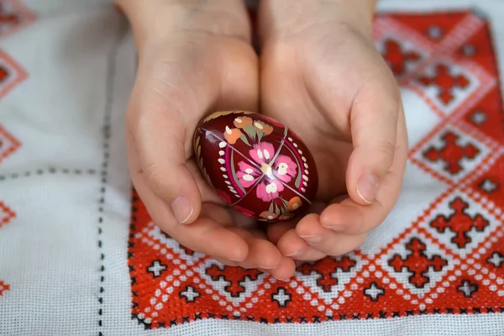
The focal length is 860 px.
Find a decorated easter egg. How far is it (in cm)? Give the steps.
Location: (255, 165)
Edge pixels: (199, 123), (309, 203)
Apparent span = √((309 − 199)² + (203 − 123)²) = 136 px
Real span ≈ 5.6 cm
Distance from the camera = focal length × real span ÷ apparent span = 860 × 5.6 ÷ 136 = 35.4 cm
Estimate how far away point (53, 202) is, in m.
0.39
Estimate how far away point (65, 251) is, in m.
0.37
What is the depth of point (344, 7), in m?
0.41
